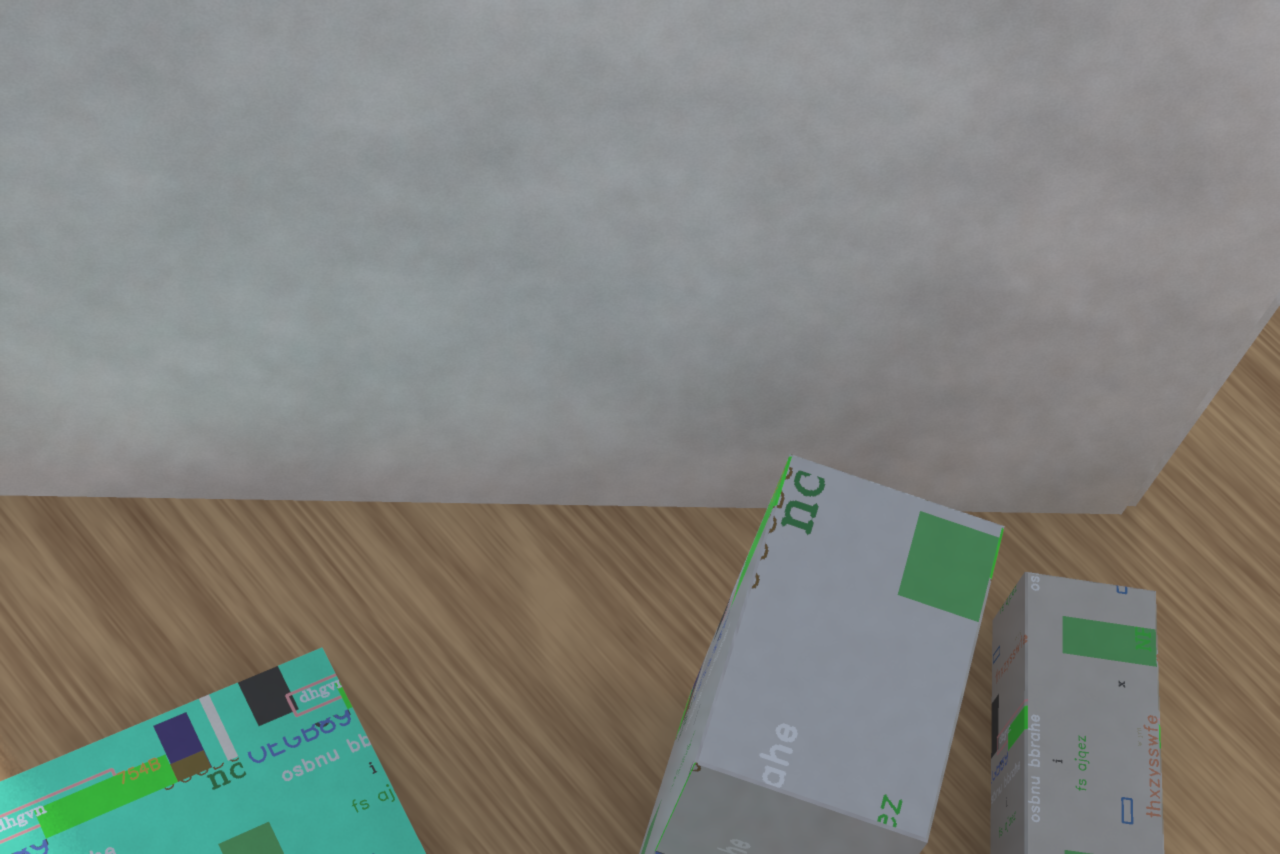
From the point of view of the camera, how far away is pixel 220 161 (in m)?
0.618

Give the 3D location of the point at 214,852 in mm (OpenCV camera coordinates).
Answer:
(-134, 134, 708)

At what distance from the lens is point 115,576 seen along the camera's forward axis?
76.8 cm

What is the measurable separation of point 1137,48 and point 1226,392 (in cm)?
30.5

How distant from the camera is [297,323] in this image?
692mm

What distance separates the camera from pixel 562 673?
2.540 feet

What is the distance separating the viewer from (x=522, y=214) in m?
0.649

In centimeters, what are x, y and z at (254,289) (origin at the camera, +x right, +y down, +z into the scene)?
(-11.6, -4.1, 67.5)

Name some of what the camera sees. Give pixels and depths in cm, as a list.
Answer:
- box (830, 676): 59.4 cm

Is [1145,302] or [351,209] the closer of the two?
[351,209]

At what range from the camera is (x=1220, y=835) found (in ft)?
2.558

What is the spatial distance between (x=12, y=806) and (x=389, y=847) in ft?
0.390

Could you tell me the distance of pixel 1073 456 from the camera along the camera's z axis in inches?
31.39

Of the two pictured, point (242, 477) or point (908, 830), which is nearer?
point (908, 830)

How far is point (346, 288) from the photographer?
67.7 cm

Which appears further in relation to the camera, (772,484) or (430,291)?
(772,484)

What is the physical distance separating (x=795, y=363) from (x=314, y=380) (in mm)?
156
